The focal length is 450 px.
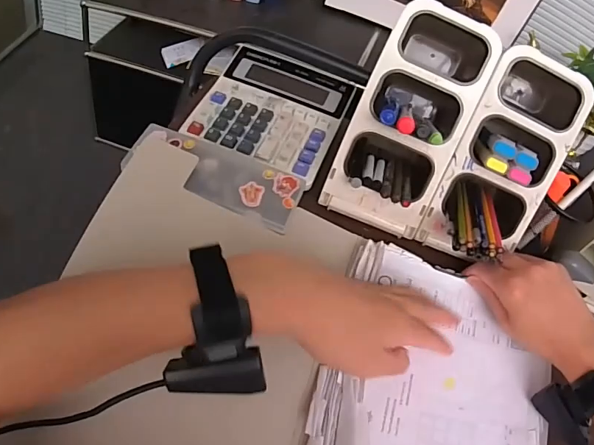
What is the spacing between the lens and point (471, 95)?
1.276 feet

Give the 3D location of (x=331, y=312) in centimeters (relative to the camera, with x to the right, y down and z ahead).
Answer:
(2.2, 5.8, 28.8)

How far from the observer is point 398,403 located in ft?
1.16

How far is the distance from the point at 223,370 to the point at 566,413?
297mm

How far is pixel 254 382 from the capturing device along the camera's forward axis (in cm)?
29.1

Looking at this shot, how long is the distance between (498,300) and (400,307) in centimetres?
10.7

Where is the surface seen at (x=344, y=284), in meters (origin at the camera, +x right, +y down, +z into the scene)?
(0.033, 0.043, 0.308)

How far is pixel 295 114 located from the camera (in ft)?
1.64

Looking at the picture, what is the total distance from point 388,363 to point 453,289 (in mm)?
148

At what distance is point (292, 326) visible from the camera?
10.93 inches

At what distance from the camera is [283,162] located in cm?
46.3

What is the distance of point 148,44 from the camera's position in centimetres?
108.7

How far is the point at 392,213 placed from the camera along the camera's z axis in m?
0.44

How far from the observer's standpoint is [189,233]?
0.37 meters

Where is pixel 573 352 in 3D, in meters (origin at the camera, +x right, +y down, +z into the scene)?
(0.225, 0.106, 0.312)
